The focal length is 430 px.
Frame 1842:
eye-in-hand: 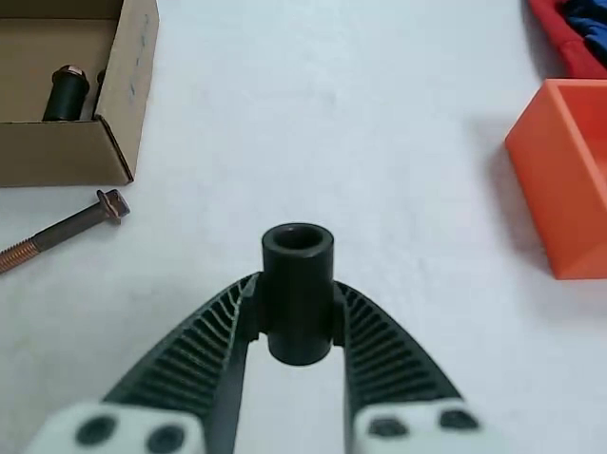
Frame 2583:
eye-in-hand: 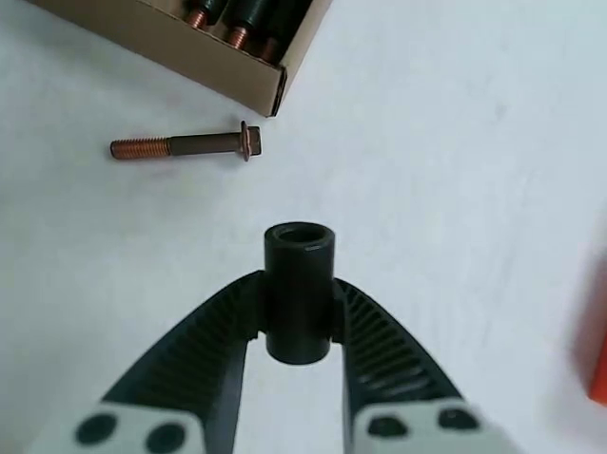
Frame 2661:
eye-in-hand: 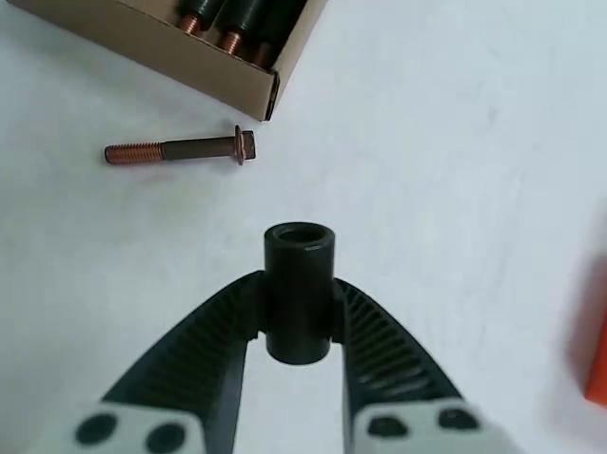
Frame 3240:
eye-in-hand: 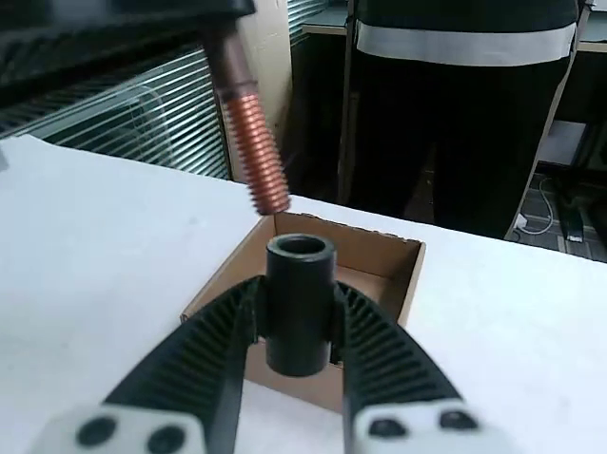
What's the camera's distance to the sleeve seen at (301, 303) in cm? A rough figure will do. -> Depth: 12 cm.
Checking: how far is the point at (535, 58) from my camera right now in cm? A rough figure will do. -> The camera is 64 cm from the point at (535, 58).
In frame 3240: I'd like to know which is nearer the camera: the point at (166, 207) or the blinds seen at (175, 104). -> The point at (166, 207), it seems.
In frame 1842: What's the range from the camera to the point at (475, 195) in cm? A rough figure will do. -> Depth: 26 cm.
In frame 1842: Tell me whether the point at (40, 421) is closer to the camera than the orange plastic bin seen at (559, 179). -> yep
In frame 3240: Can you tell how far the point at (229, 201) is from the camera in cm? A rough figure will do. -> Around 52 cm.
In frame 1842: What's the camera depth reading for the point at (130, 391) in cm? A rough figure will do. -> Estimated at 8 cm.
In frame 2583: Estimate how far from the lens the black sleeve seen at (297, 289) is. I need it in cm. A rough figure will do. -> About 12 cm from the camera.
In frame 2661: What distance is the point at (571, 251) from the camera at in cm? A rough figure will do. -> 26 cm, roughly.
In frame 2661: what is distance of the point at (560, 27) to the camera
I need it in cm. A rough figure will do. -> 28 cm.
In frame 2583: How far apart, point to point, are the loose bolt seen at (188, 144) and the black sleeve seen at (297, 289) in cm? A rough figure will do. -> About 13 cm apart.
